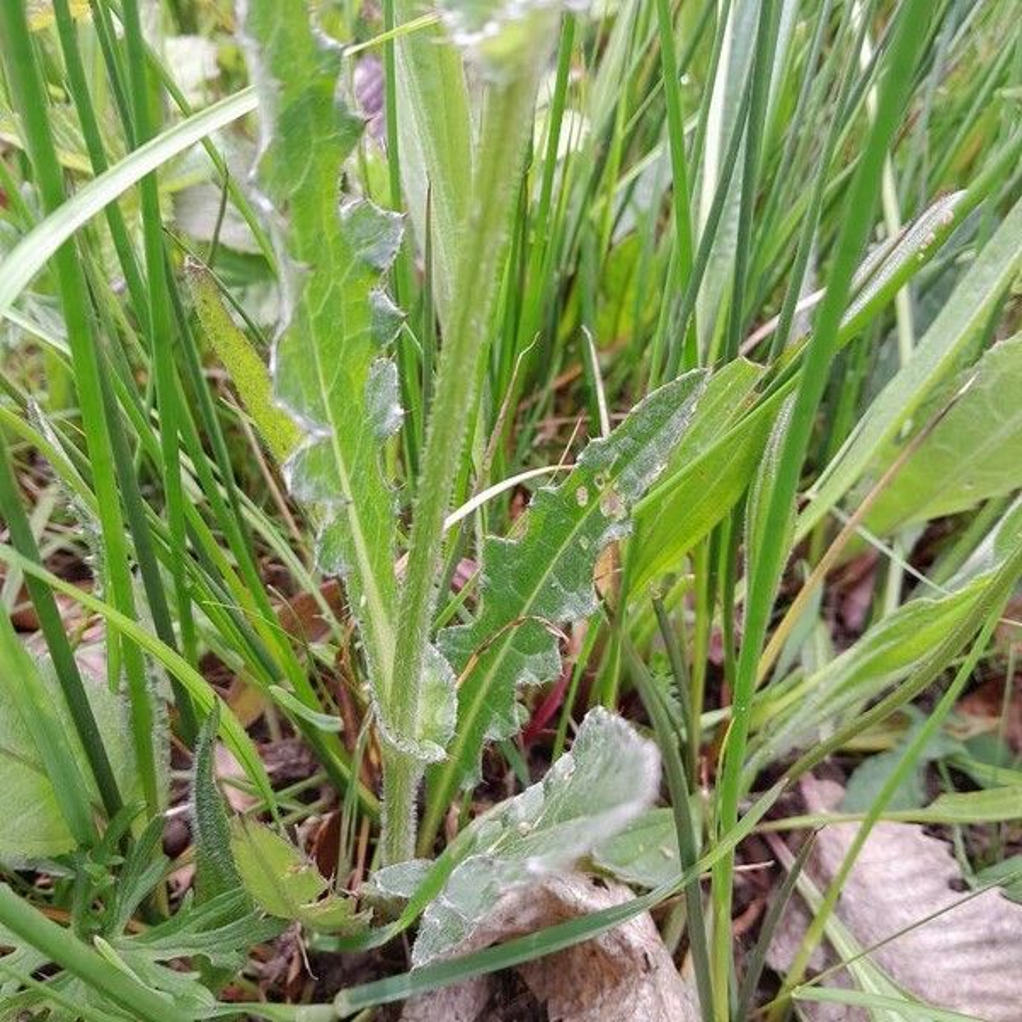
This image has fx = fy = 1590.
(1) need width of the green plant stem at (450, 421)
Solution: Approximately 0.7 centimeters
